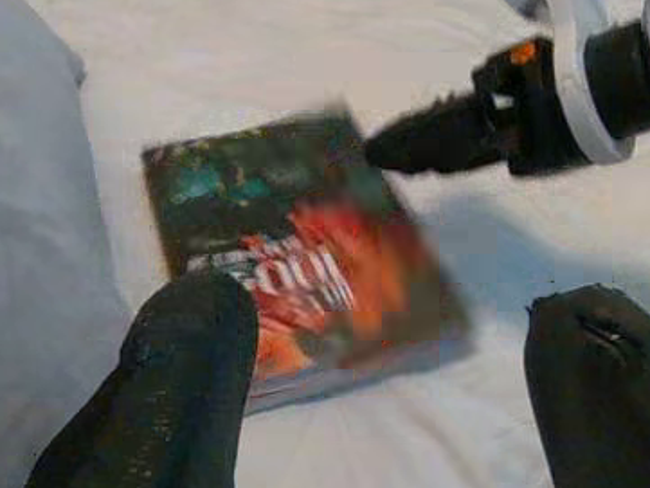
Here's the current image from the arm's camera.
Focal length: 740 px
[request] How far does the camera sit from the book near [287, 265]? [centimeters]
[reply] 41.3 centimeters.
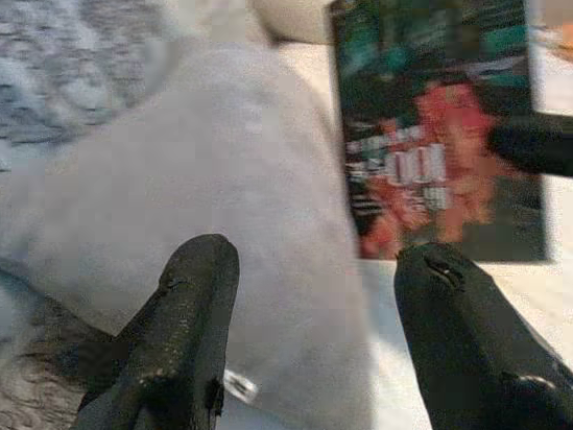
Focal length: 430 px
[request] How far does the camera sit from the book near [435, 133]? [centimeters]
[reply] 27.1 centimeters.
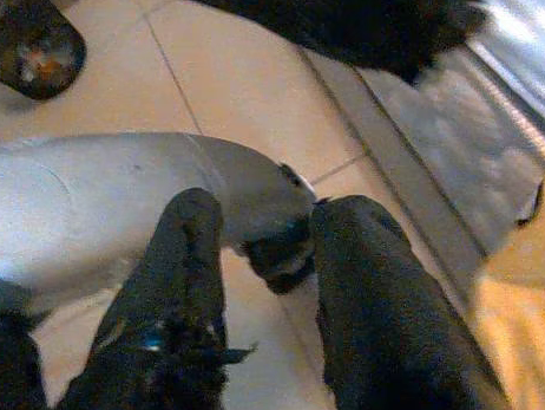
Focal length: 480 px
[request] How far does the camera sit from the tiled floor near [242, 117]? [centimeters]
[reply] 89.0 centimeters.
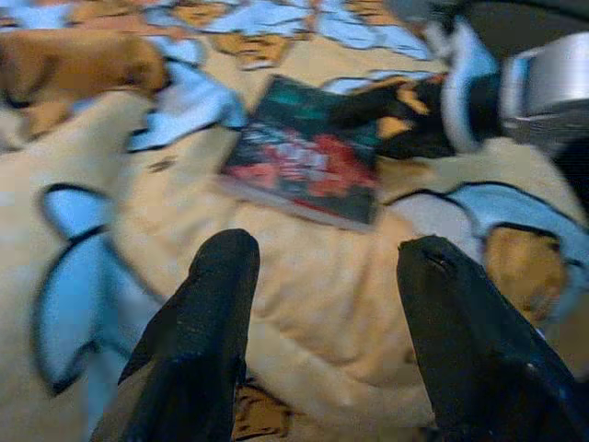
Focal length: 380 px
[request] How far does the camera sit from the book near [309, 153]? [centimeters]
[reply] 34.6 centimeters.
